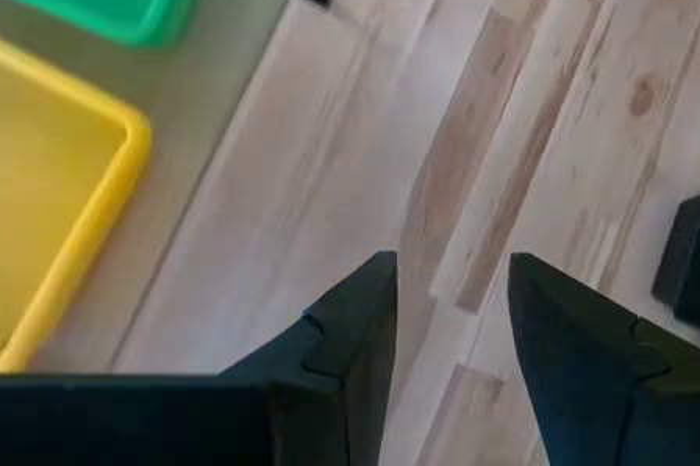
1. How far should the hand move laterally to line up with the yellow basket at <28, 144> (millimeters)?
Left by 180 mm
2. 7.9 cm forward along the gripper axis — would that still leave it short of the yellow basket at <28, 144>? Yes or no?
Yes
